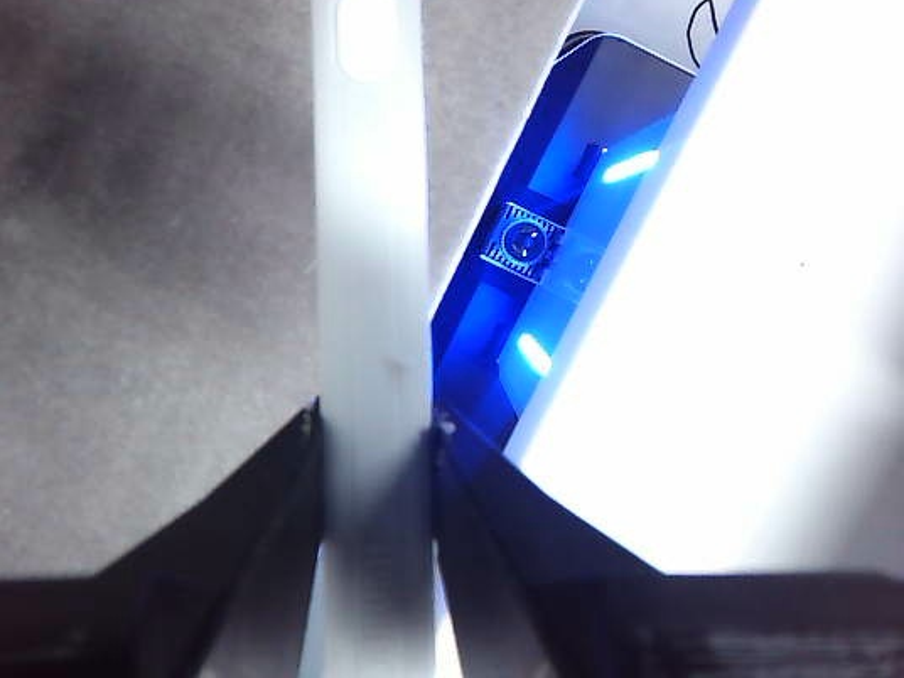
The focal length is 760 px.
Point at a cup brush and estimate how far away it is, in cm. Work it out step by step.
Location: (368, 292)
Endpoints: (318, 273), (427, 272)
Size in pixels = √((427 - 318)² + (273 - 272)²) = 109 px
Physical size ≈ 1.7 cm
Depth = focal length · physical size / size in pixels = 760 · 1.7 / 109 = 11.9 cm
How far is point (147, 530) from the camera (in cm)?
25.9
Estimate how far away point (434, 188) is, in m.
0.255
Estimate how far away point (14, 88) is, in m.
0.244
